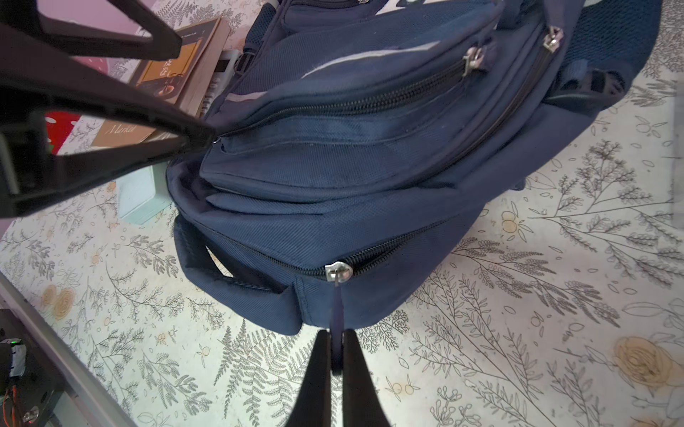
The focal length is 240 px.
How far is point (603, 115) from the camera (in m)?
0.202
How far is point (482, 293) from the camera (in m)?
0.190
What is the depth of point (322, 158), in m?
0.119
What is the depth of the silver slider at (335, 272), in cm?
11.6
